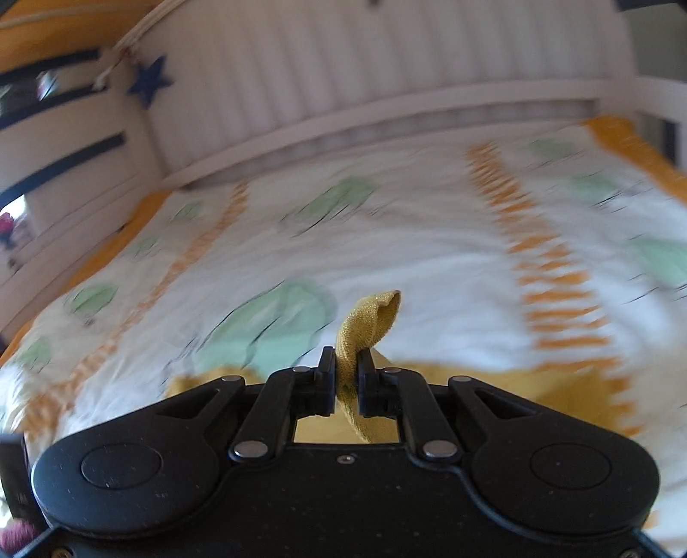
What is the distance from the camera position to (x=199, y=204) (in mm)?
1084

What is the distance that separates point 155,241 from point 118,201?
0.418m

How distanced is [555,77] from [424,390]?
1.111 m

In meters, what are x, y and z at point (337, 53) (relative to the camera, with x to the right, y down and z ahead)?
(-0.033, -0.738, 0.849)

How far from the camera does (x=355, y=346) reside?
0.124 metres

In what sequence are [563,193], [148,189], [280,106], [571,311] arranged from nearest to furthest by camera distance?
[571,311], [563,193], [280,106], [148,189]

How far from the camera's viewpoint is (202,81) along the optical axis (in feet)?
3.210

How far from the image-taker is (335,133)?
1.009 m

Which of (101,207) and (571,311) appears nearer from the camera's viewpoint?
(571,311)

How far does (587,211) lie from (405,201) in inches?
15.23

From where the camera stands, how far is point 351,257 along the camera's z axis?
560mm

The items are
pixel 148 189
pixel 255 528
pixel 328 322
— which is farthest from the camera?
pixel 148 189

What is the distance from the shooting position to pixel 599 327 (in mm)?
268

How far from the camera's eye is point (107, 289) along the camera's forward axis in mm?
707

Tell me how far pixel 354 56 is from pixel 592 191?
2.628 feet

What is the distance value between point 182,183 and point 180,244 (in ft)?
1.637

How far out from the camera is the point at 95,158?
90.4 centimetres

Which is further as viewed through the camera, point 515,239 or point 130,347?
point 130,347

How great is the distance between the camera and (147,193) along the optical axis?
115.1cm

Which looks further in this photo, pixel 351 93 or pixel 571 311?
pixel 351 93

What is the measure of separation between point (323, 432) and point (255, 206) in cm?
89.2

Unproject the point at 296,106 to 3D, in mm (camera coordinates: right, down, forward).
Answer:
(-177, -607, 986)

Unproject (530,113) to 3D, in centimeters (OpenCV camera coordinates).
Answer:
(57.8, -53.4, 79.2)
